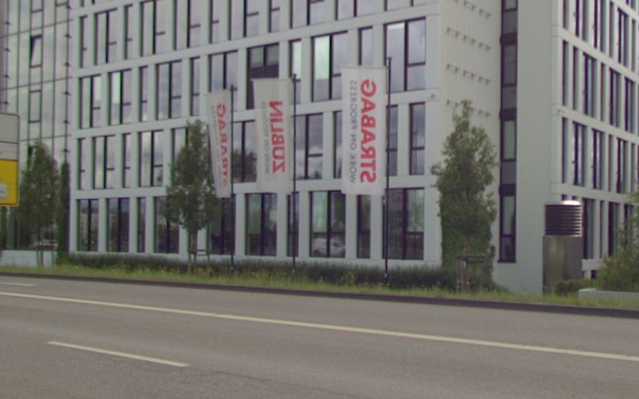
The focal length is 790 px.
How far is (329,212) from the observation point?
3616 cm

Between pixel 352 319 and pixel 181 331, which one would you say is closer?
pixel 181 331

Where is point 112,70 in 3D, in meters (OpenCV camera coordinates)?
(-11.61, -7.06, 45.78)

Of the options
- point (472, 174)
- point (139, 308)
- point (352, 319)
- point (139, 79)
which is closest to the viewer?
point (352, 319)

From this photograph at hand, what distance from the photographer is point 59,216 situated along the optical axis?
40713 mm

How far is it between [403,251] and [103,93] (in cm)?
2205

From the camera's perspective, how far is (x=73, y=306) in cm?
1594

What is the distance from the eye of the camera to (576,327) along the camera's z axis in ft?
35.3

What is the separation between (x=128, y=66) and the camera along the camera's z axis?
44.9 meters

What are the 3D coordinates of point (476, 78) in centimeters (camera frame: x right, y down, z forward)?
(717, -532, 3562)

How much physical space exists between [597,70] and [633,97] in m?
6.67

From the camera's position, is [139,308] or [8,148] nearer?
[139,308]

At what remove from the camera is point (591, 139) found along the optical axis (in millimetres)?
38886

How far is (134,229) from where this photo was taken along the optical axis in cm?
4401

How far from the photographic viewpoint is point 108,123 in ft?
151

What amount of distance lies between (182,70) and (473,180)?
23.2 meters

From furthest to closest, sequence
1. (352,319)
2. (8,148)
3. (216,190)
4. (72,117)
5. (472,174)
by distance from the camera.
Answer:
(72,117)
(216,190)
(8,148)
(472,174)
(352,319)

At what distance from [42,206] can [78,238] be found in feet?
25.1

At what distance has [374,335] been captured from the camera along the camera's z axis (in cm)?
1041

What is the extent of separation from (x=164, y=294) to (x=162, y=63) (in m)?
26.9

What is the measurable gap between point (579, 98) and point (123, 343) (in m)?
32.0

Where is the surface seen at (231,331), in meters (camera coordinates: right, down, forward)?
(-1.23, 1.82, 11.31)

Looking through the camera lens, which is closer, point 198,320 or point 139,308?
point 198,320
